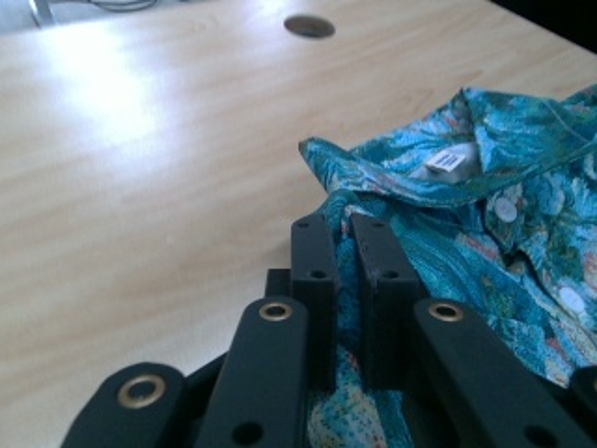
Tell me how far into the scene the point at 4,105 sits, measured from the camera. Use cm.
26.3
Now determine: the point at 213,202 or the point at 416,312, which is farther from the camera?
point at 213,202
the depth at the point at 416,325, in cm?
7.0
